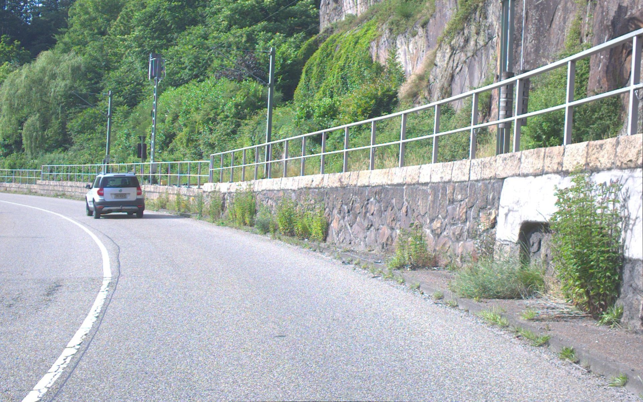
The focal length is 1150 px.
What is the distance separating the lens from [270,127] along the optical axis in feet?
218

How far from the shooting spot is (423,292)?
15.2 m

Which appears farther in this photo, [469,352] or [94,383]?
[469,352]

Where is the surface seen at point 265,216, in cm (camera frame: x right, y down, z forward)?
(-136, 49, 2904)

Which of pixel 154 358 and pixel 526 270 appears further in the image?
pixel 526 270

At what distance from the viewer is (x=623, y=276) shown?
10.8 meters

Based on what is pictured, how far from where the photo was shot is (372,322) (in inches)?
484

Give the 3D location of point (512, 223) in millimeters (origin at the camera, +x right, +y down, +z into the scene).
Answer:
(2479, 335, 14735)

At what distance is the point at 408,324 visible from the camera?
1204 cm

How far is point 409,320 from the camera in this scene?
40.7 feet

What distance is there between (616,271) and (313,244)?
14066mm

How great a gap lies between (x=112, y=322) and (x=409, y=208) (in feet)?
29.5

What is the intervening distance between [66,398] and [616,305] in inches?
212

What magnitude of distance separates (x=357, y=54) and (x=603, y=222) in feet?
191

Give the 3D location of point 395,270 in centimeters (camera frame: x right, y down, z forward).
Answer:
(116, 112, 1753)

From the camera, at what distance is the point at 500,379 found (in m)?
8.84

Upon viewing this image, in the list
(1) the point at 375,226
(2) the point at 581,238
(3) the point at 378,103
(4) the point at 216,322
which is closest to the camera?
(2) the point at 581,238

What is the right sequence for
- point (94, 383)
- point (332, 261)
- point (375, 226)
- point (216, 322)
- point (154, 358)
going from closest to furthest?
point (94, 383)
point (154, 358)
point (216, 322)
point (332, 261)
point (375, 226)

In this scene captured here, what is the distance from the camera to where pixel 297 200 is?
27251 millimetres

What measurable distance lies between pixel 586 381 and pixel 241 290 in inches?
304

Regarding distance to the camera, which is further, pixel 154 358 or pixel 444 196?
pixel 444 196

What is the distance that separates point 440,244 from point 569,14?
903 inches

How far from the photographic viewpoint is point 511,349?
10.3m
